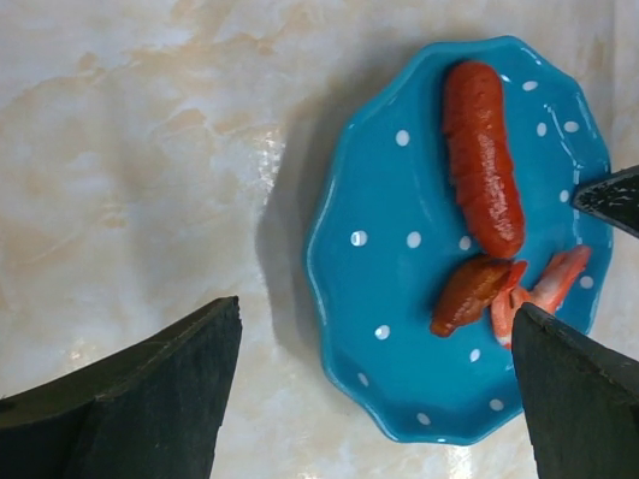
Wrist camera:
Tell me how far into the scene the sausage located at (x=473, y=90) sits, measured from the camera.
=> 22.5cm.
Can I get the width of the sausage located at (x=473, y=90)?
=> 2.7cm.
Depth comparison between the plate located at (x=389, y=242) and the shrimp located at (x=566, y=266): which is farther?
=> The shrimp.
how long the sausage located at (x=473, y=90) is?
=> 9.0cm.
